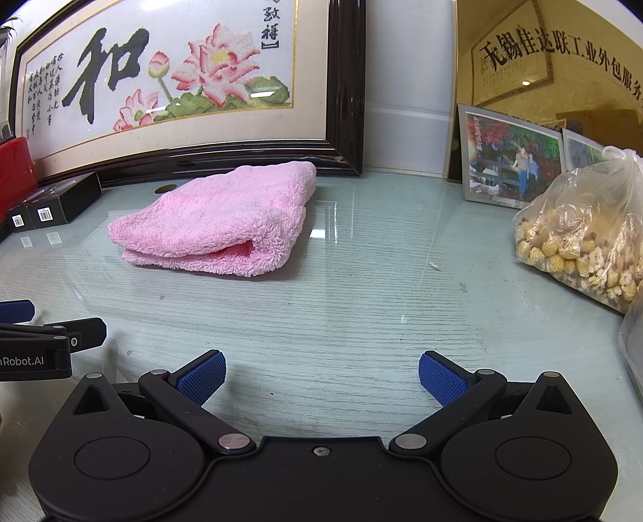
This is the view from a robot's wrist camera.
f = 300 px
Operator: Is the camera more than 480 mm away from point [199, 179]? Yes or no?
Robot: No
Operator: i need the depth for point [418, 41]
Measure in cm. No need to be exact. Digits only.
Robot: 32
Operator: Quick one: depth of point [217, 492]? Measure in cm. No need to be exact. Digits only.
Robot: 4
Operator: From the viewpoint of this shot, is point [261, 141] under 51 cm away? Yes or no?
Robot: Yes
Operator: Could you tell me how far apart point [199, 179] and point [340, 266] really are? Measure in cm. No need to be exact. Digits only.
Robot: 21
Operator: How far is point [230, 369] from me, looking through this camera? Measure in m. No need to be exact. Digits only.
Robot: 0.16
